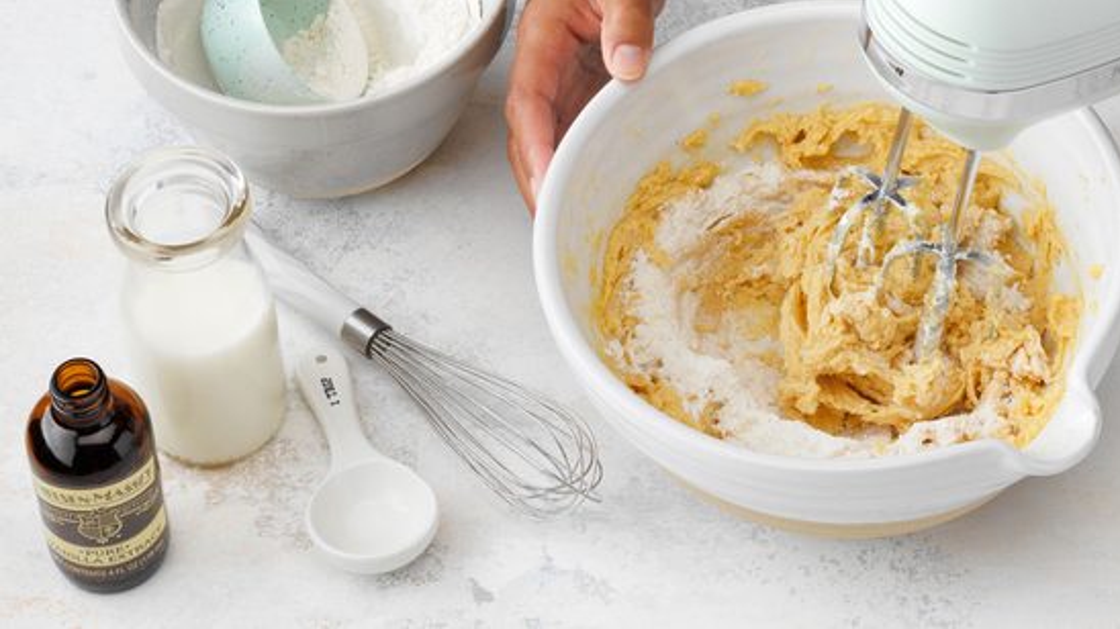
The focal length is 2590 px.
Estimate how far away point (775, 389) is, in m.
1.170
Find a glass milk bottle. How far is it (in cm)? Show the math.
Location: (197, 307)
Edge pixels: (168, 152), (225, 462)
Size in pixels = √((225 − 168)² + (462 − 152)²) = 315 px
True size ≈ 13.3 cm
Distance = focal length × true size ÷ size in pixels = 2590 × 13.3 ÷ 315 = 109.4 cm
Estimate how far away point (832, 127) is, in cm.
124.6
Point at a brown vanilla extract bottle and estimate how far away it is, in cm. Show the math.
Location: (97, 478)
Edge pixels: (74, 360), (119, 589)
Size in pixels = √((119 − 74)² + (589 − 360)²) = 233 px
True size ≈ 9.4 cm
Distance = focal length × true size ÷ size in pixels = 2590 × 9.4 ÷ 233 = 104.5 cm
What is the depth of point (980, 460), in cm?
102.1
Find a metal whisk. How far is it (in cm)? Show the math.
Location: (456, 397)
Edge pixels: (248, 242), (595, 499)
Size in pixels = √((595 − 248)² + (499 − 242)²) = 432 px
True size ≈ 19.3 cm
Distance = focal length × true size ÷ size in pixels = 2590 × 19.3 ÷ 432 = 115.7 cm
